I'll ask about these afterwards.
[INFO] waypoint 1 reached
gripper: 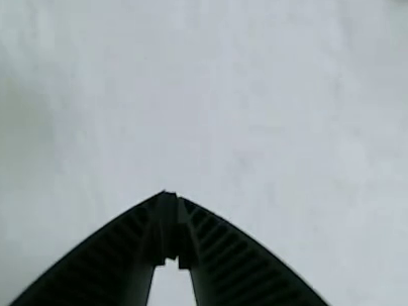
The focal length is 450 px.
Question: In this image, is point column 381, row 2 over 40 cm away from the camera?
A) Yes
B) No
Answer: B)

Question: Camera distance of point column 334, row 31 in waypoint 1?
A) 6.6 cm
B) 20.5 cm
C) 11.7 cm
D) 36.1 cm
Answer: B)

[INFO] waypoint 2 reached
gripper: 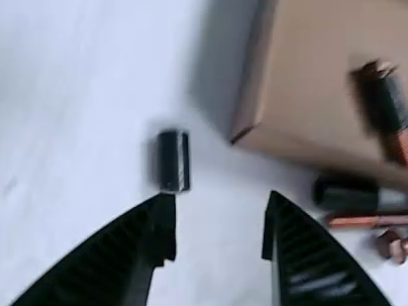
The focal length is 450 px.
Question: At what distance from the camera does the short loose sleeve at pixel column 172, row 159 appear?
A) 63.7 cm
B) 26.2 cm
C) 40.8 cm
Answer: B)

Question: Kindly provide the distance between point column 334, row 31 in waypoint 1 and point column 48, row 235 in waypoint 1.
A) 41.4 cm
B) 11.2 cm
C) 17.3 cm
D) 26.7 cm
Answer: C)

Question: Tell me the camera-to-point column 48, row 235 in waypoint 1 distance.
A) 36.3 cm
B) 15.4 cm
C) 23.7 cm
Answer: C)

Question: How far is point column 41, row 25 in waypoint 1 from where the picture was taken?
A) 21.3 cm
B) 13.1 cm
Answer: A)

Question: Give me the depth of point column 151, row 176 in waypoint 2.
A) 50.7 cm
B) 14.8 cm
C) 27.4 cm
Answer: C)

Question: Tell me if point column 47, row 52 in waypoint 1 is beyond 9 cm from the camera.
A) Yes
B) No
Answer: A)

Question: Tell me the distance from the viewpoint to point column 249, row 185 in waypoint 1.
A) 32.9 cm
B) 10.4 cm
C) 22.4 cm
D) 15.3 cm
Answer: C)

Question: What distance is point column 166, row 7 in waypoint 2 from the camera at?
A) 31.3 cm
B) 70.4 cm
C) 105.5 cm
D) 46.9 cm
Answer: A)

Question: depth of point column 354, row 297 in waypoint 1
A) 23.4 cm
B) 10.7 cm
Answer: A)

